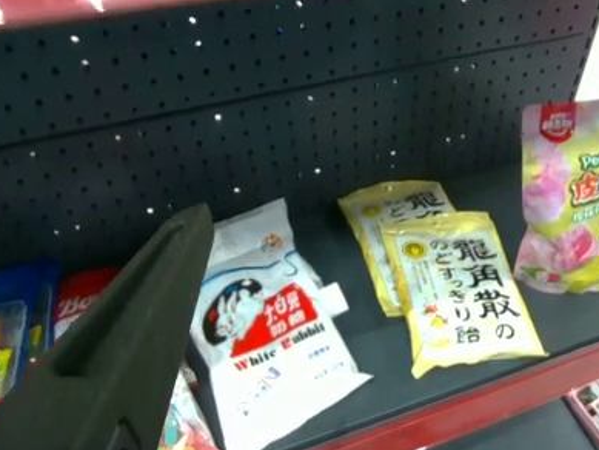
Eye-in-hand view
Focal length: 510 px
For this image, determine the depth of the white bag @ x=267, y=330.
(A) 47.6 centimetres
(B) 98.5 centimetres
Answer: (A)
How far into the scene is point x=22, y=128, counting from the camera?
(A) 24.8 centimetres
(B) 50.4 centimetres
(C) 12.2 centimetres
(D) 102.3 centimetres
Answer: (B)
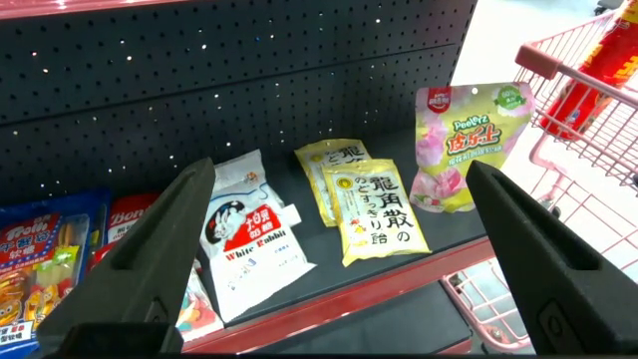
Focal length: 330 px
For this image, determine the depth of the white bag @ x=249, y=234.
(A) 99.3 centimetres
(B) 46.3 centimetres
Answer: (B)
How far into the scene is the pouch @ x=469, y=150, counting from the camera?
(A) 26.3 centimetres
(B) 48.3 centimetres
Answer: (B)
